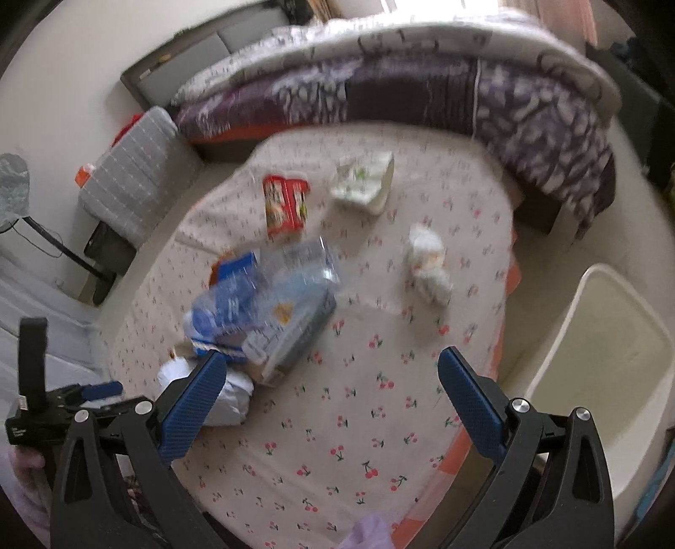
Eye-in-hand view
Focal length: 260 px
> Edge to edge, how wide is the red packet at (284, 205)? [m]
0.056
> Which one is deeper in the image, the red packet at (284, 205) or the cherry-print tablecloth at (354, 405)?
red packet
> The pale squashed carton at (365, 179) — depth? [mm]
321
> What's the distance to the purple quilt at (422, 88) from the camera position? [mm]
360
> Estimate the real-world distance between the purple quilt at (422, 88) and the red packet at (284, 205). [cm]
33.7
